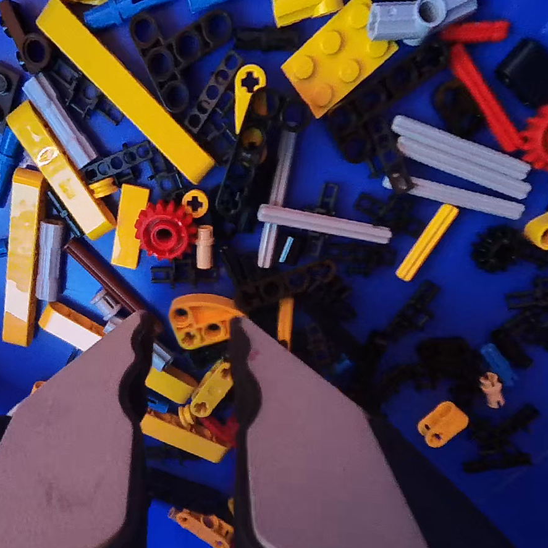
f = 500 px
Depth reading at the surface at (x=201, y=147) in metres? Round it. In camera coordinates, the surface at (x=201, y=147) has a depth of 0.14 meters.
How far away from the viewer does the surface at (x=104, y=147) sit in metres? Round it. The estimated depth of the surface at (x=104, y=147) from the camera is 0.14 meters.
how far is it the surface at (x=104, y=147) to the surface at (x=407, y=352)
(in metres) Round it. Measured point to point, the surface at (x=104, y=147) and the surface at (x=407, y=352) are 0.11 meters apart.
